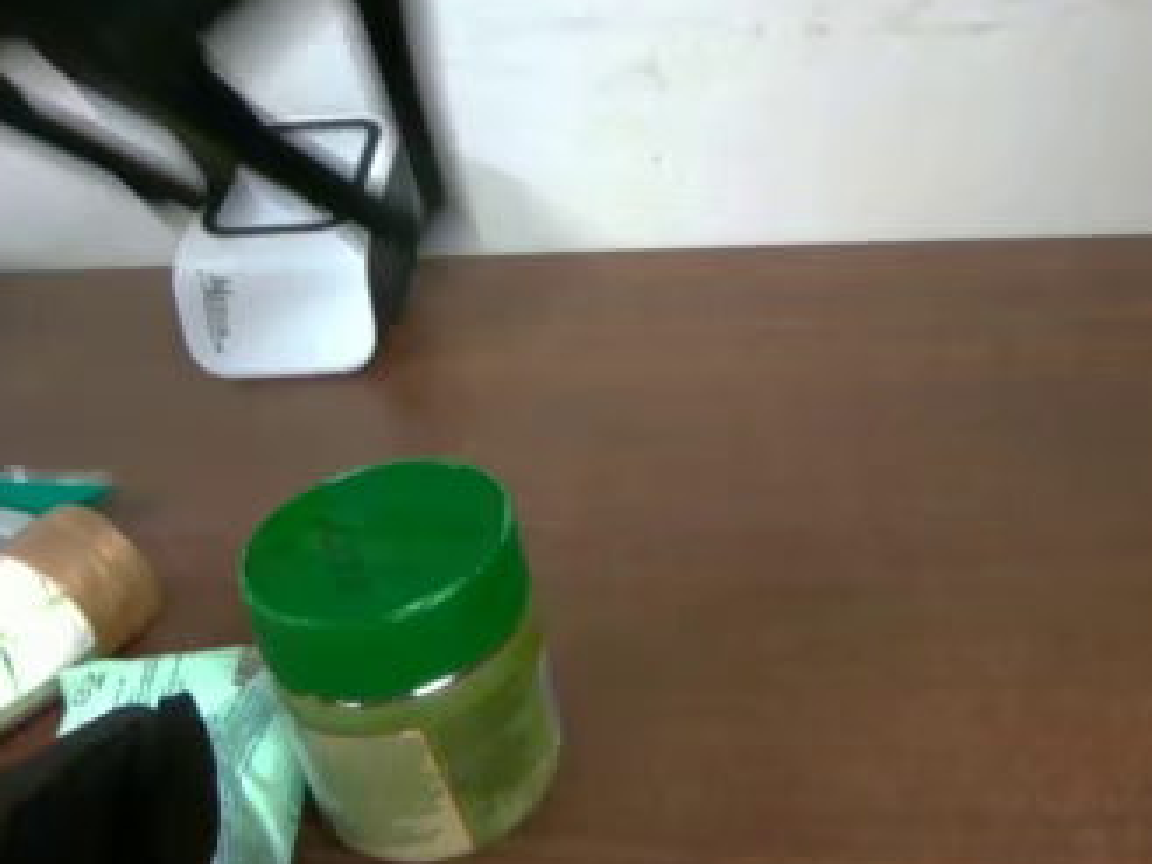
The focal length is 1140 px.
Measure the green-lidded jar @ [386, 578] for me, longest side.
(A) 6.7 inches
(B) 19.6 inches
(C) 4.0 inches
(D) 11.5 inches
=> C
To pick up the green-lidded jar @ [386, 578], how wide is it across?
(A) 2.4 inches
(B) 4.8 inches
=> A
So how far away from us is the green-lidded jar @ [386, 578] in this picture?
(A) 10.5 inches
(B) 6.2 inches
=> A
